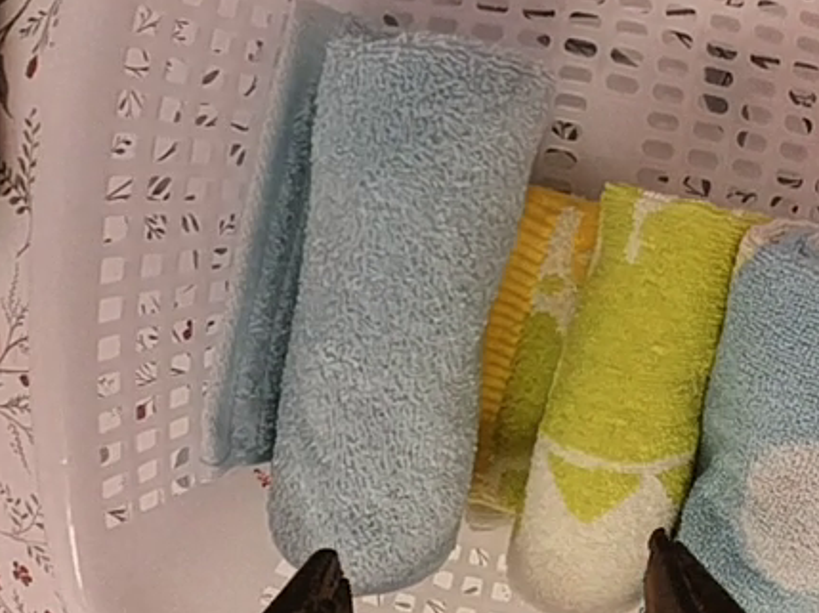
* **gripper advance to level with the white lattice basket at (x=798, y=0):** 0.153 metres
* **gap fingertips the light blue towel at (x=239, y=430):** 0.114 metres
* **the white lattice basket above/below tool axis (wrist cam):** 0.079 metres up
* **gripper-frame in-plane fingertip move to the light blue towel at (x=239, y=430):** 0.075 metres left / 0.039 metres down
